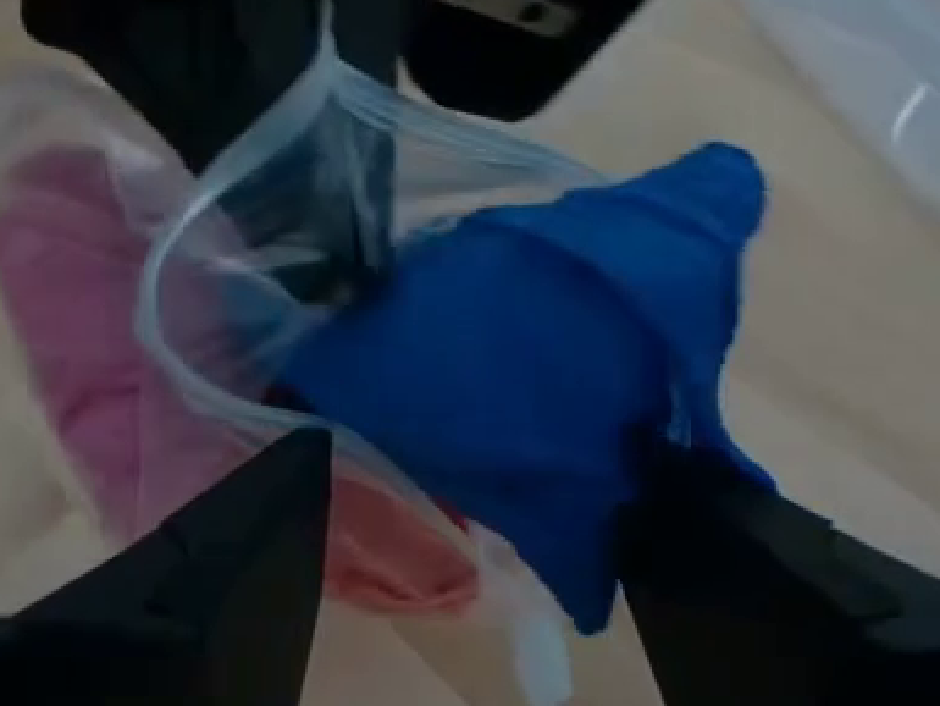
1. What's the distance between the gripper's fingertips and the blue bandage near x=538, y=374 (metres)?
0.021 metres
